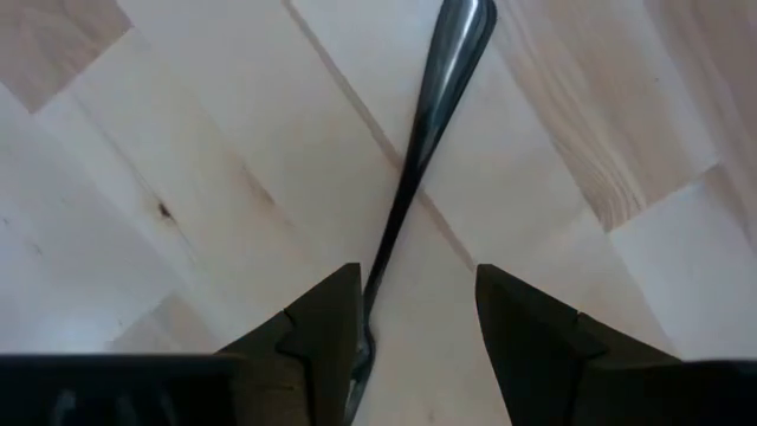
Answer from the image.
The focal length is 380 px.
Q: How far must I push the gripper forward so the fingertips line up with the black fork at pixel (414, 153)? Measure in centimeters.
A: 2.8 centimetres more.
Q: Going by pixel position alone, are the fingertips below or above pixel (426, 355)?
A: In the photo, the fingertips are above pixel (426, 355).
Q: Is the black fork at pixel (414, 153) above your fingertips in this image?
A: Yes.
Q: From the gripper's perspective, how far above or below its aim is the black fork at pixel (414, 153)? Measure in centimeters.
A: It's 3.0 centimetres up.
